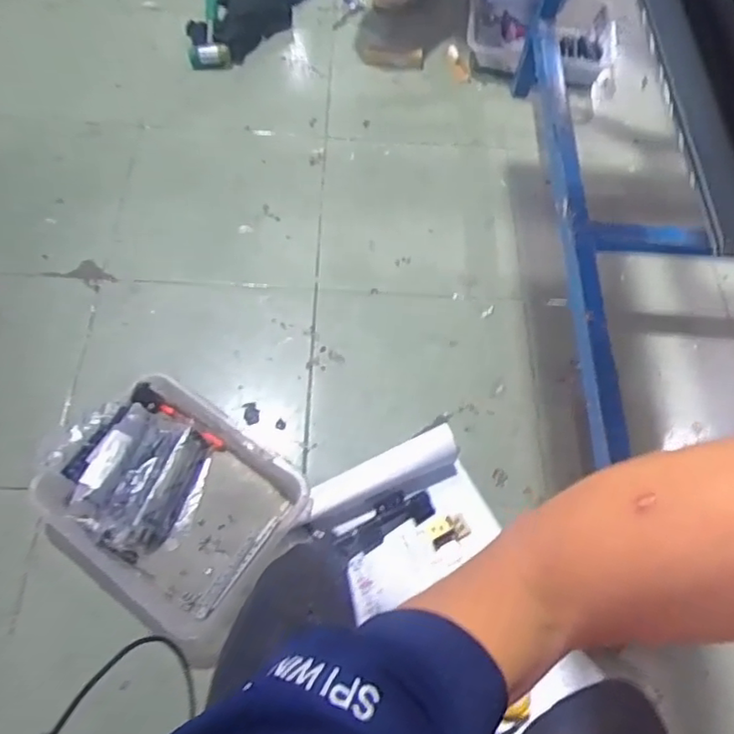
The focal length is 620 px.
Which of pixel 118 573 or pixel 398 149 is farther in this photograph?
pixel 398 149

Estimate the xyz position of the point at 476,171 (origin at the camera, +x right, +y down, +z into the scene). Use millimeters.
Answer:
(229, -410, 1300)

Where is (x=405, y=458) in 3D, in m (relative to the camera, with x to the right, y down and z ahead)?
(0.060, 0.142, 0.958)

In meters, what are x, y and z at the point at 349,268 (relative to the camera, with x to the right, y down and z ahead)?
(-0.032, -0.183, 1.154)

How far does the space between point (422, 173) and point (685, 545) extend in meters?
1.156

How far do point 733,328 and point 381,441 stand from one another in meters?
0.714

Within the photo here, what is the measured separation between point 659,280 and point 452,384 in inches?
19.44

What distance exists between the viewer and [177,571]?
843 millimetres

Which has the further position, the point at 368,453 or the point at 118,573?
the point at 368,453

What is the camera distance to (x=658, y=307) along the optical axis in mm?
1173

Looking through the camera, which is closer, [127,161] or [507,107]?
[127,161]

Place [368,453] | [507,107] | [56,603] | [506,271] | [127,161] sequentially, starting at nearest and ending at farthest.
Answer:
[56,603] < [368,453] < [127,161] < [506,271] < [507,107]

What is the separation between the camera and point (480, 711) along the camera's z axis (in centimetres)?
21.8

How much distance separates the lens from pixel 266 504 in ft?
2.975

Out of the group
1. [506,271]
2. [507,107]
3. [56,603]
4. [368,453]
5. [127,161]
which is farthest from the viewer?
[507,107]

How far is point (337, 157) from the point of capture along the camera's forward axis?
1254mm

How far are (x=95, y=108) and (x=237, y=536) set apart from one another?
0.782 m

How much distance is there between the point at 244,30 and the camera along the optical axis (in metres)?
1.307

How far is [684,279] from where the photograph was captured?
1.217m

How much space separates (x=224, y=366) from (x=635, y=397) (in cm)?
71.9

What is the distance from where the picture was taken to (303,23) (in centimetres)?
136.7

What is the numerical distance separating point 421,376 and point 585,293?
0.297 metres

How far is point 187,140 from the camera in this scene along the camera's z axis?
1.175 metres
